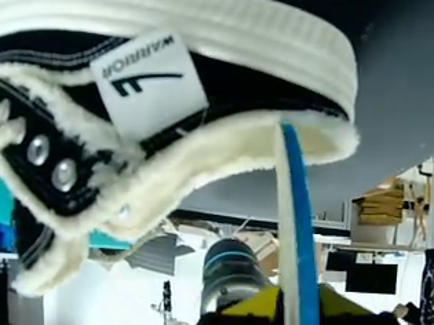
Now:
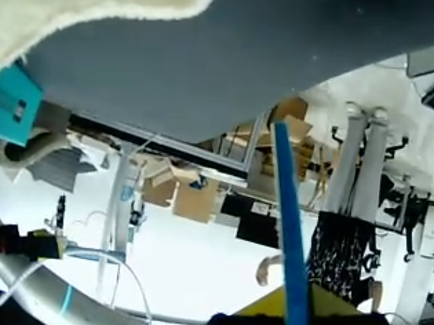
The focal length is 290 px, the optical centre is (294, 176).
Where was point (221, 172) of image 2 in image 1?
[324, 235]
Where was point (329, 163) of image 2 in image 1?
[422, 198]
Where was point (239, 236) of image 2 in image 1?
[348, 289]
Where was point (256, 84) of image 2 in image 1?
[367, 172]
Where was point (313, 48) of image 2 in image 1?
[421, 139]
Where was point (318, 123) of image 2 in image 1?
hidden
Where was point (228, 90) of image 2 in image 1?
[338, 179]
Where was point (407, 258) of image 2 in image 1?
out of view
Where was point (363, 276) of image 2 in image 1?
out of view
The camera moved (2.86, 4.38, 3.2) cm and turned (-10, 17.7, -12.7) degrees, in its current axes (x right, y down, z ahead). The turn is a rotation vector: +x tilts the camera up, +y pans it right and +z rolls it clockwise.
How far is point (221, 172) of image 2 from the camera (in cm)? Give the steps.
Match in image 1: (324, 235)
Lens distortion: small
With the camera's turn undone = (324, 235) rotated by (10, -17.7, 12.7) degrees = (226, 179)
Parallax in y = 179 - 172 = 7 px, too small to triangulate
Estimated depth ≈ 147.9 cm
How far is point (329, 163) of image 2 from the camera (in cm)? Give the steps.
Match in image 1: (422, 198)
Lens distortion: too large to triangulate
Estimated depth ≈ 343.1 cm
